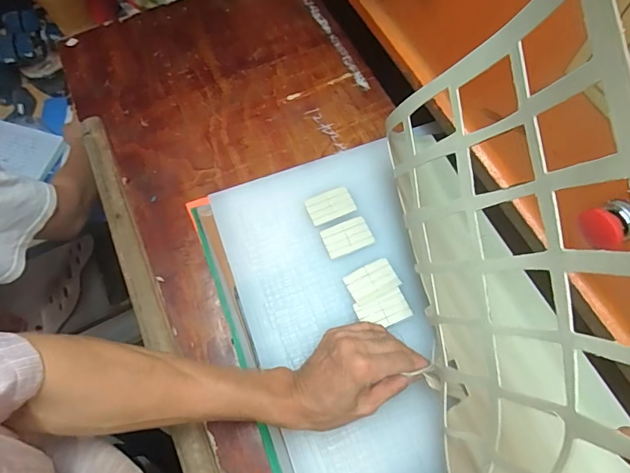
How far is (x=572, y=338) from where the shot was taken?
0.248 m

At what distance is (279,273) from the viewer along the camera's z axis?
0.508m

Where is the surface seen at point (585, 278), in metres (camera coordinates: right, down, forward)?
(0.259, 0.040, 0.405)

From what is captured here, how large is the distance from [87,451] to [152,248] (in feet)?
0.843

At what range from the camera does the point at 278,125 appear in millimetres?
645

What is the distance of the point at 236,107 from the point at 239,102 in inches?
0.42

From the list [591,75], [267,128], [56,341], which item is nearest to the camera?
[591,75]

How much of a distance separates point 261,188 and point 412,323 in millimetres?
254

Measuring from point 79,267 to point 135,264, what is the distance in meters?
0.902

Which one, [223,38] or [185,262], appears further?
[223,38]

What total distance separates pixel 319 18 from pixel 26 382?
26.63 inches

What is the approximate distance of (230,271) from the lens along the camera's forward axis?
522mm

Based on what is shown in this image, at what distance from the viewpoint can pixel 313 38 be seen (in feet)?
2.345

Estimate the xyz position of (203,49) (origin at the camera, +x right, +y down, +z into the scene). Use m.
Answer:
(-0.186, -0.312, 0.707)

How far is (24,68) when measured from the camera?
35.32 inches

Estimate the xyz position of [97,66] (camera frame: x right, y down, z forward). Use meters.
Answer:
(-0.355, -0.276, 0.688)

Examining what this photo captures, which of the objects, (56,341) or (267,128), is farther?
(267,128)

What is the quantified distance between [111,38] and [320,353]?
25.41 inches

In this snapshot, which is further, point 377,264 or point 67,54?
point 67,54

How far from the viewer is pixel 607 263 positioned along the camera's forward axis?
222 millimetres

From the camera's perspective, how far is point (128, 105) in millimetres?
661

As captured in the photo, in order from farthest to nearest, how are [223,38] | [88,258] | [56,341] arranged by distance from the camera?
[88,258] → [223,38] → [56,341]

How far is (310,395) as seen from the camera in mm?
391
